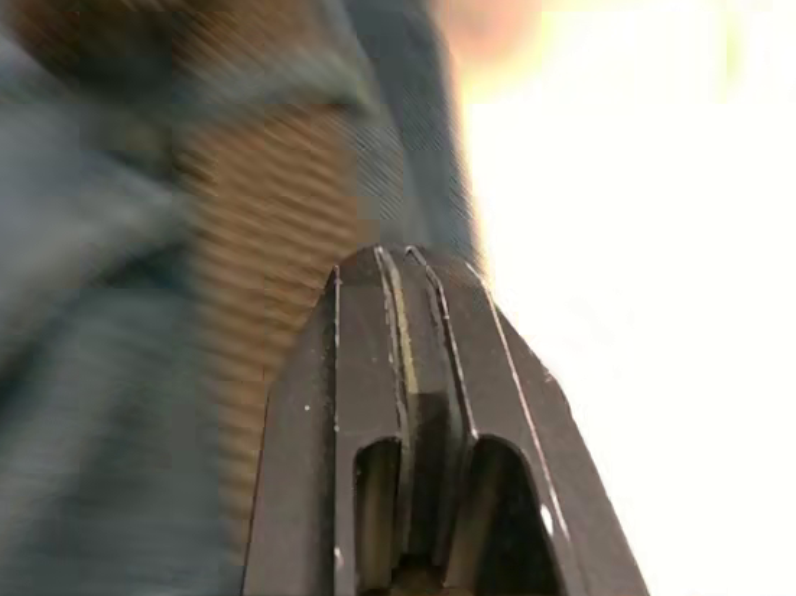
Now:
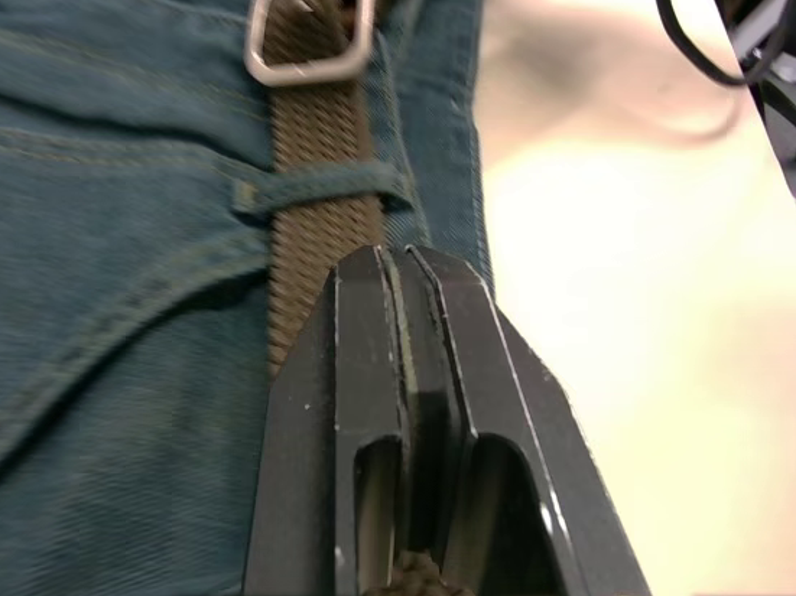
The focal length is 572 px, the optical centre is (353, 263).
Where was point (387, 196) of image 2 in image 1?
moved
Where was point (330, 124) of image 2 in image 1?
moved
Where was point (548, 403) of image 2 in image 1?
on the gripper
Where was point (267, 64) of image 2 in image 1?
moved
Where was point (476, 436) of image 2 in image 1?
on the gripper
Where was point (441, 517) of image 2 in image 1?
on the gripper
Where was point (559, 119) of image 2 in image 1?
out of view
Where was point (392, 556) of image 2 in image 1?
on the gripper
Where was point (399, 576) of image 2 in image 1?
on the gripper
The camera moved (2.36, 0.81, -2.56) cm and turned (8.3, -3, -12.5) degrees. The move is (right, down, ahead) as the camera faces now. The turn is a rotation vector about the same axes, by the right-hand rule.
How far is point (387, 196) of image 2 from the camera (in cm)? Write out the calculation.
In image 1: it moved, so can't triangulate
Depth ≈ 14.7 cm
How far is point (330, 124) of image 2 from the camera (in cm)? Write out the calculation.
In image 1: it moved, so can't triangulate
Depth ≈ 15.9 cm
